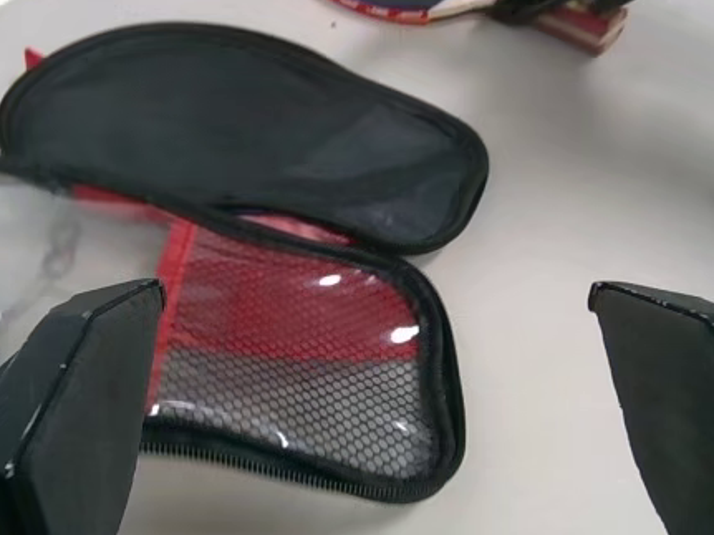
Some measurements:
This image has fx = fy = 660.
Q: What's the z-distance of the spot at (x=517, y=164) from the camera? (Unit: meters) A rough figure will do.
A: Close to 0.35 meters.
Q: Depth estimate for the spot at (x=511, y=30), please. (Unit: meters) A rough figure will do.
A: Depth: 0.44 meters.
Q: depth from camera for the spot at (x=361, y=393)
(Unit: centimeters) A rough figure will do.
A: About 25 centimeters.
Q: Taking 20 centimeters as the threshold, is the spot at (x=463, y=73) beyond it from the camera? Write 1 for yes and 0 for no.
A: 1
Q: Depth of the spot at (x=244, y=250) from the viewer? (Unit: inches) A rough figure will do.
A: The camera is 11 inches from the spot at (x=244, y=250).
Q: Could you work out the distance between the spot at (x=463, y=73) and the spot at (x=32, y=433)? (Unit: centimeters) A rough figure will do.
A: It's about 39 centimeters.
